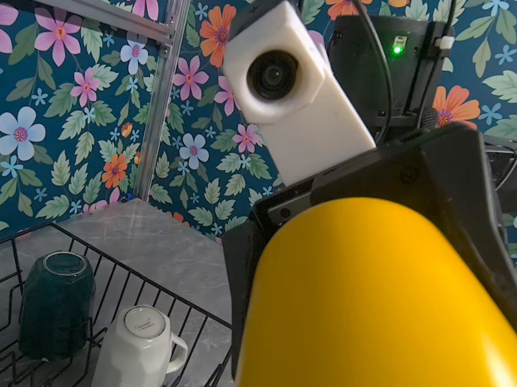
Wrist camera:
Query: Looking at this photo, what's the depth of the white mug @ (x=138, y=339) in mm?
Result: 331 mm
Query: In the real world, how long is the green mug @ (x=58, y=289) in mm?
Result: 132 mm
